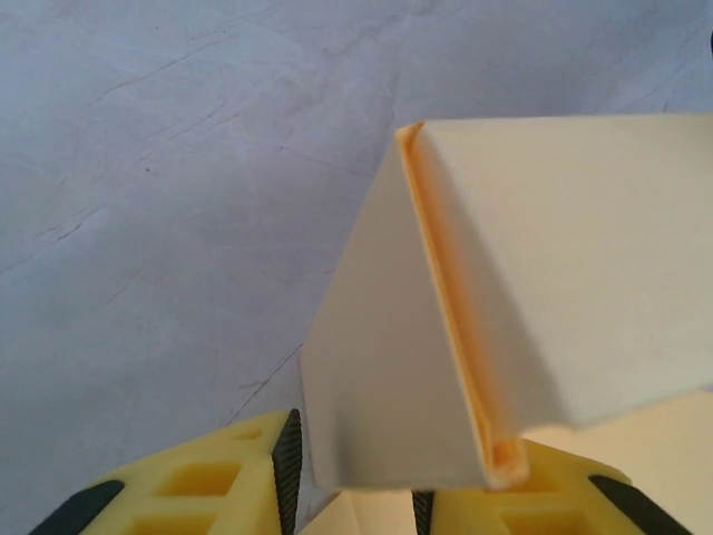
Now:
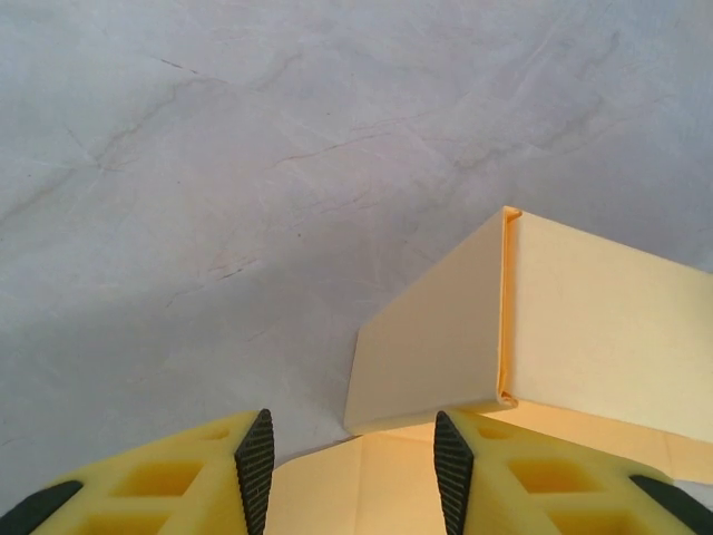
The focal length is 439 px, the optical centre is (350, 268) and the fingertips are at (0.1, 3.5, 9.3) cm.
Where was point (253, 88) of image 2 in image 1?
[51, 16]
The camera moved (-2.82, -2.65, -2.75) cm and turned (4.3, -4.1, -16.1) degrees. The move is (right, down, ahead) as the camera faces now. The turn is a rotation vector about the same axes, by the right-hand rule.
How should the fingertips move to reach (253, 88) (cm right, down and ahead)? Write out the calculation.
Same point in image 1: (51, 16)
Lens distortion: small
With the camera's turn undone = (51, 16) rotated by (-4.3, 4.1, 16.1) degrees = (175, 4)
Shift in y = 4 − 88 = -84 px
Pixels from centre = 4 − 268 = -264 px
Depth = (focal length × move down − pixels from centre × move ahead) ÷ shift = (439 × (-2.65) − (-264) × (-2.75)) ÷ (-84) = (-1163.35 − 726) ÷ (-84) = -1889.35 ÷ (-84) = 22.5 cm
Right of the camera = (x − centre x) × depth ÷ focal length = (253 − 350) × 22.5 ÷ 439 = -5.0 cm
Down from the camera = (y − centre y) × depth ÷ focal length = (88 − 268) × 22.5 ÷ 439 = -9.2 cm
Offset = (right, down, depth) − fingertips = (-5.0, -9.2, 22.5) − (0.1, 3.5, 9.3) = (-5.1, -12.7, 13.2) cm
Between the fingers? no
